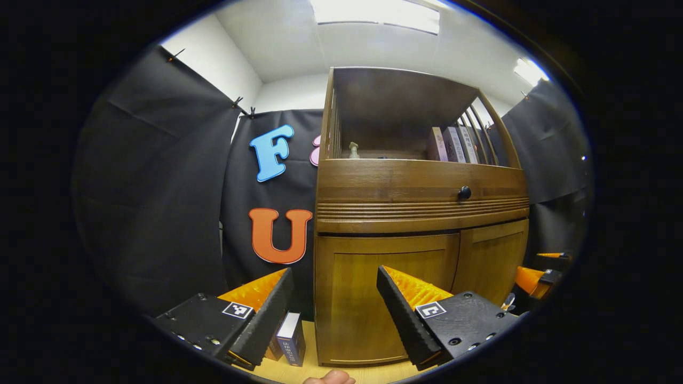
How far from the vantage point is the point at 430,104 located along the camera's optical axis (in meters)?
0.522

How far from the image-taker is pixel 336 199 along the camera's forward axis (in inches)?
10.87

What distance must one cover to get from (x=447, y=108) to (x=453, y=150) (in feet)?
0.765

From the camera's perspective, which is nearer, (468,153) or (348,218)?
(348,218)

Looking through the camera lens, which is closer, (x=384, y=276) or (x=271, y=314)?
(x=271, y=314)

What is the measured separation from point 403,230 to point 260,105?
1786 mm

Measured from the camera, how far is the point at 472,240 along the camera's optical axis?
0.803ft

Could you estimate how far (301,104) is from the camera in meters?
1.328

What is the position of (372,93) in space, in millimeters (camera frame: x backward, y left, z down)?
(-515, -116, -418)

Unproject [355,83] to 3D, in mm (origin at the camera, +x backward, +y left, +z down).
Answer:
(-474, -53, -437)

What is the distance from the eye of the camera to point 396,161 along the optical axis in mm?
289

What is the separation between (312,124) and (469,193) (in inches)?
31.90

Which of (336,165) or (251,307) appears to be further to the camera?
(336,165)

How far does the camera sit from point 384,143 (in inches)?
27.28

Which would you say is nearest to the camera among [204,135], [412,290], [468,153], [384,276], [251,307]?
[251,307]

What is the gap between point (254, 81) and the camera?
4.231ft

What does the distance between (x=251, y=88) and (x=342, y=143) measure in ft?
4.913

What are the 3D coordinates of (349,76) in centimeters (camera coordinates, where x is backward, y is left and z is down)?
(-44.3, -3.2, -45.1)

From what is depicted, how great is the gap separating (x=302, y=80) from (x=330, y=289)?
1.988 metres

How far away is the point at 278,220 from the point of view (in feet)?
2.359

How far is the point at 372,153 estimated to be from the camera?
27.07 inches

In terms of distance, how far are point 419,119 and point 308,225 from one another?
71.5 centimetres

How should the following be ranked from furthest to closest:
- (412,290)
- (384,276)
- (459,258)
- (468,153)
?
(468,153) > (459,258) > (384,276) > (412,290)
